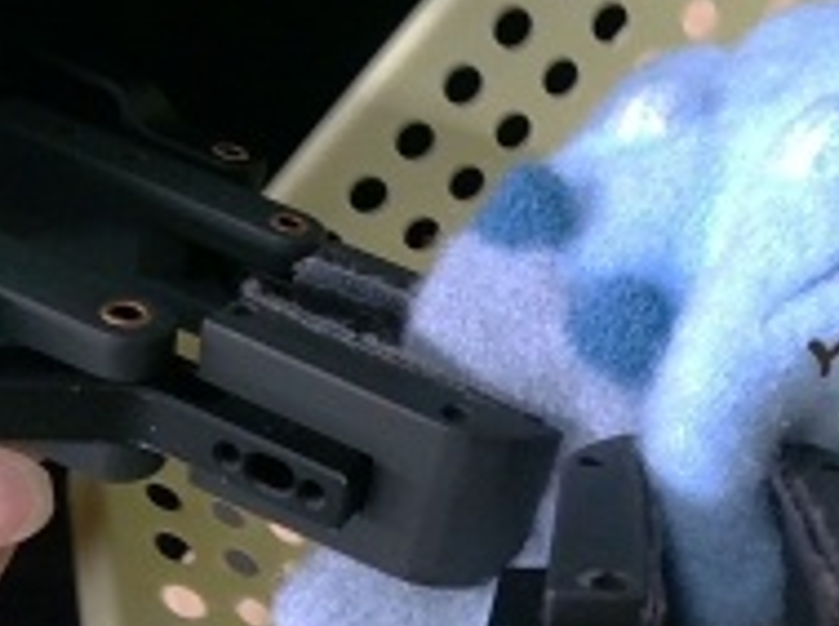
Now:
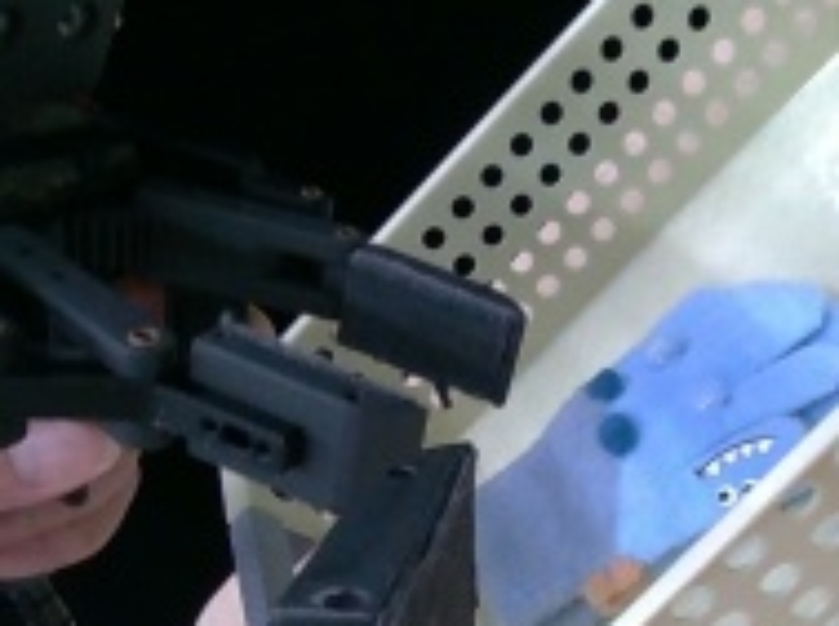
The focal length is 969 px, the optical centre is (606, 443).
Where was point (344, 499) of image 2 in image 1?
moved
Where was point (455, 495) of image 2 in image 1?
on the gripper
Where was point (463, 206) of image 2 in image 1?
[462, 83]
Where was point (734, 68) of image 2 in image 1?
out of view
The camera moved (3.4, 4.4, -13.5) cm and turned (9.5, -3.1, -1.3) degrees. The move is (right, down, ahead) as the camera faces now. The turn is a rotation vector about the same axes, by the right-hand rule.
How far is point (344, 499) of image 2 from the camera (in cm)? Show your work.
Match in image 1: it moved, so can't triangulate
Depth by eye ≈ 16.5 cm
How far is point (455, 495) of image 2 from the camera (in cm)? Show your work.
Match in image 1: it moves with the camera, so can't triangulate
Depth by eye ≈ 9.3 cm
